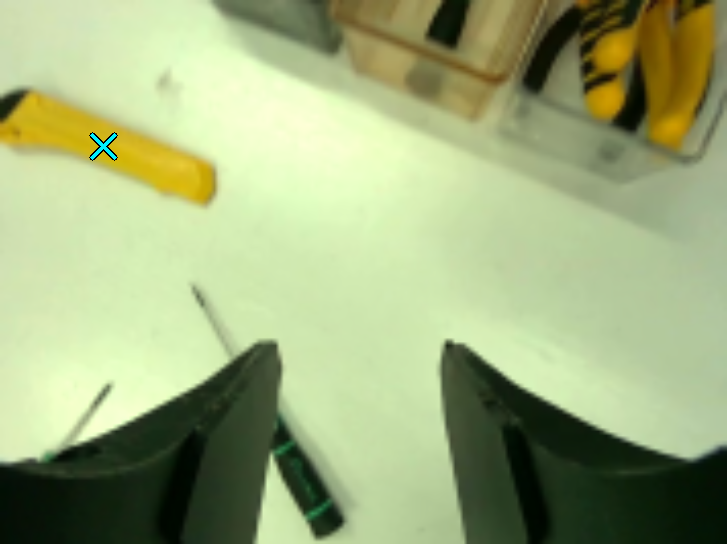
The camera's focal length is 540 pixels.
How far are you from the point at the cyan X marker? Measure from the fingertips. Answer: The separation between the fingertips and the point at the cyan X marker measures 21.1 cm.
